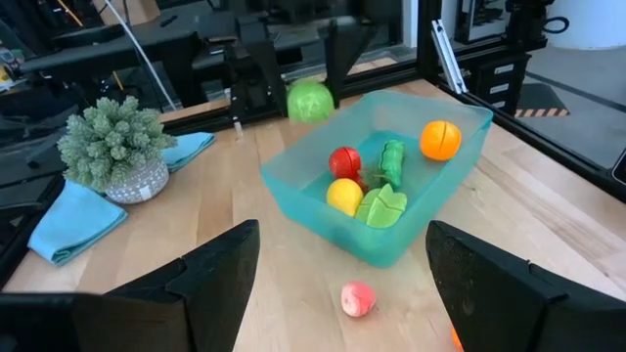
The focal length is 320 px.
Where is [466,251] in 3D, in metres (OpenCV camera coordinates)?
(0.040, 0.019, 0.084)

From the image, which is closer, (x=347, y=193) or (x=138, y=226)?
(x=347, y=193)

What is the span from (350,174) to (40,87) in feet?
5.831

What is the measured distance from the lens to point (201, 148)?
0.575 meters

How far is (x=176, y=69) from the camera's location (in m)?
0.858

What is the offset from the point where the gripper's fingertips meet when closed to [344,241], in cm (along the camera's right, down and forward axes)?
(2.0, 4.5, 22.0)

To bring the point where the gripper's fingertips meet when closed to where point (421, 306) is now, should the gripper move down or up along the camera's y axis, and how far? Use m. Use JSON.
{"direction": "down", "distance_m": 0.094}

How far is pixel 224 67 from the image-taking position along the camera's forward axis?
84.3 centimetres

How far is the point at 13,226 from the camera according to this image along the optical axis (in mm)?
475

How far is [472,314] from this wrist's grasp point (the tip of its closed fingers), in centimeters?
4.5

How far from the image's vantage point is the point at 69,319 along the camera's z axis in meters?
0.035

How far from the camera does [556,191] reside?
36.3cm

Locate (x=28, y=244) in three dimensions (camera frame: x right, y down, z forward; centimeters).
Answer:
(-39.0, 8.9, 42.6)

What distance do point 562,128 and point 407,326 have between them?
2.125 m

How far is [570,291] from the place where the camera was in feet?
0.202

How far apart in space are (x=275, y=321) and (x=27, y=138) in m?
3.426

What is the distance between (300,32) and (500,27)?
3.532 metres

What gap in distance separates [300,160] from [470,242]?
1.130 feet

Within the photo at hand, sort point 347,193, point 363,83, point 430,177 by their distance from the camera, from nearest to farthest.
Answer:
point 347,193, point 430,177, point 363,83

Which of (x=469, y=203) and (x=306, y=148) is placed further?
(x=306, y=148)

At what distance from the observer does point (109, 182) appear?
1.379 ft

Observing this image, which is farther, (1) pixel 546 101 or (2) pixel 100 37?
(1) pixel 546 101

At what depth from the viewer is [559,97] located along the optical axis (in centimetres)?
212.2

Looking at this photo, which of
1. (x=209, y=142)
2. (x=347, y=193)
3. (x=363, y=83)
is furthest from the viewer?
(x=363, y=83)

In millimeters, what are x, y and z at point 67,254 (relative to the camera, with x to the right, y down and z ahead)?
(-317, 97, 401)

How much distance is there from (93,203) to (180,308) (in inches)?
20.42

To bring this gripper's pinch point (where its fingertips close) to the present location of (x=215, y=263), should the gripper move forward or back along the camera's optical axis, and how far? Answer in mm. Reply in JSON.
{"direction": "back", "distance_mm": 39}
